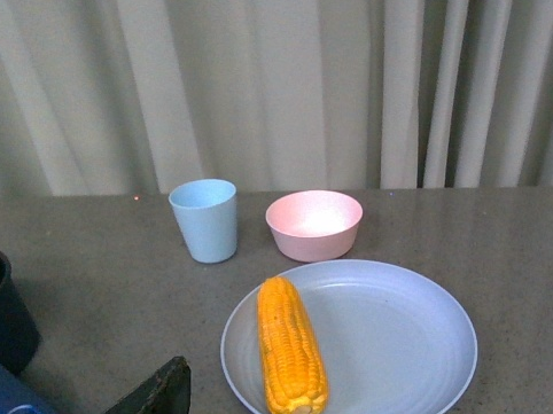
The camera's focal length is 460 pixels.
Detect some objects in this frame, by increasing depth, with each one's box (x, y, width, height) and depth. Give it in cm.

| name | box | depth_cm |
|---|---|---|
| light blue cup | [169, 179, 68, 84] | 49.5 |
| pink bowl | [266, 190, 97, 73] | 60.2 |

